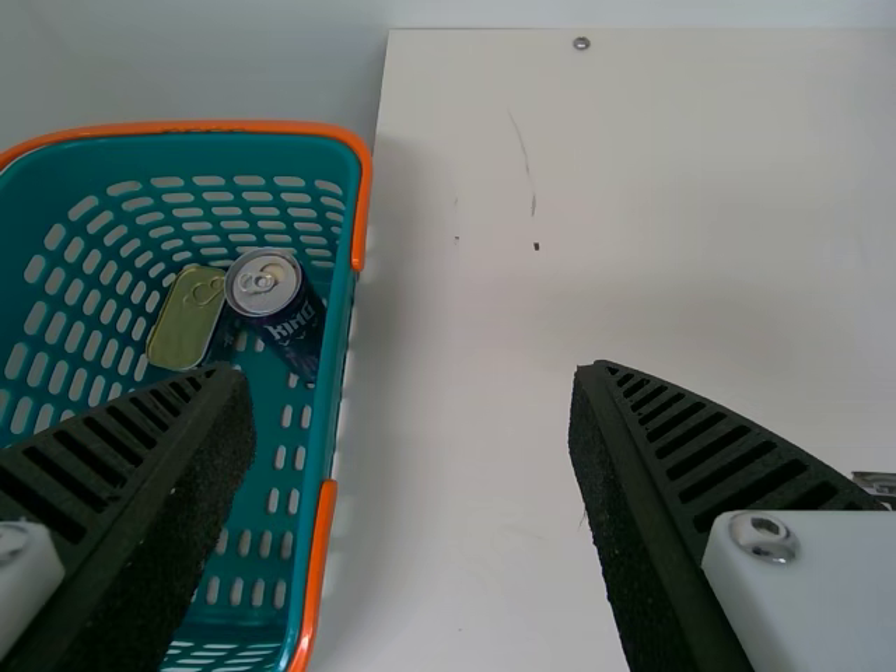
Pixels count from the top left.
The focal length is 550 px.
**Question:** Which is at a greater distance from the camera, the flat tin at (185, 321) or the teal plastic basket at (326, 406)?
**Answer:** flat tin

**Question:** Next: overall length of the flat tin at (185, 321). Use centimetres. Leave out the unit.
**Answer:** 10.1

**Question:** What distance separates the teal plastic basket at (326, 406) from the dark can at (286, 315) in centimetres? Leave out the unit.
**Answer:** 11.1

